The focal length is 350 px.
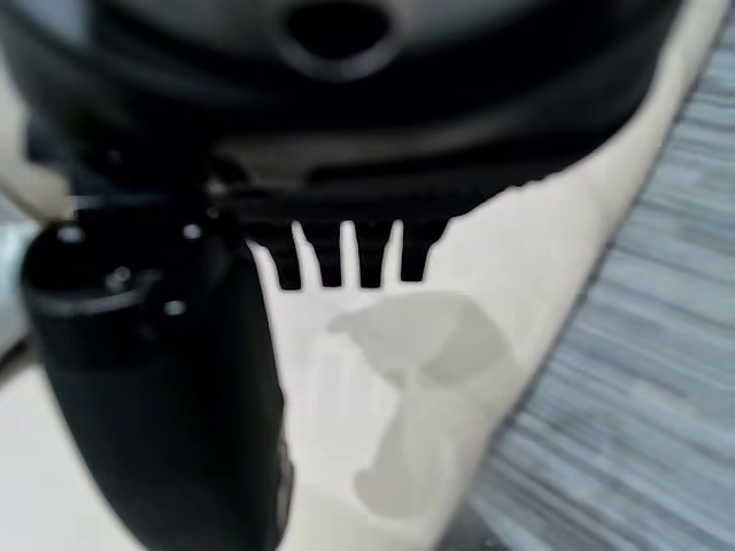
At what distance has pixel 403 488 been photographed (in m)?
0.23

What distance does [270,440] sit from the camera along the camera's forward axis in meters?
0.09

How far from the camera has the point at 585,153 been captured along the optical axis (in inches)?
2.47

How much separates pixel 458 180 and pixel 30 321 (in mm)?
76

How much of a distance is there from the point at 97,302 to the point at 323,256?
8.1 centimetres

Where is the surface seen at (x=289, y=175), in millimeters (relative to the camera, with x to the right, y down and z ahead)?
(-13, -19, 58)

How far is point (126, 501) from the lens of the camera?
73 mm

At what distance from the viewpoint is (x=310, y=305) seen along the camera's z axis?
0.27 meters

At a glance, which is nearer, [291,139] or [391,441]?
[291,139]

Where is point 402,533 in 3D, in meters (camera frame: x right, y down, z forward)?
(0.024, 0.162, 0.227)

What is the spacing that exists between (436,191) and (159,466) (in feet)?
0.26

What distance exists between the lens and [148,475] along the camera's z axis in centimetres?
7.0

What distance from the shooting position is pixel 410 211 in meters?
0.08

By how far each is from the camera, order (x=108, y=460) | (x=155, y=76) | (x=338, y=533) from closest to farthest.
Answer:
(x=155, y=76)
(x=108, y=460)
(x=338, y=533)

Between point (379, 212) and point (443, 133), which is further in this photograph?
point (379, 212)

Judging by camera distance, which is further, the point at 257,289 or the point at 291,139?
the point at 257,289

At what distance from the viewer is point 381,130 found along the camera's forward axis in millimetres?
51

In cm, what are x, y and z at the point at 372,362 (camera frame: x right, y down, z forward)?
(0.5, 5.4, 24.9)

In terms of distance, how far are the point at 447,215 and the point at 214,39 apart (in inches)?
2.21

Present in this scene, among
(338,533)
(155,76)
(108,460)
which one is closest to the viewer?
(155,76)

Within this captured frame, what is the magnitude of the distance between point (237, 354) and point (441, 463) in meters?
0.21

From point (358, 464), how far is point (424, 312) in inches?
4.44

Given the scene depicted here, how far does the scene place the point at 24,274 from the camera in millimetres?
55
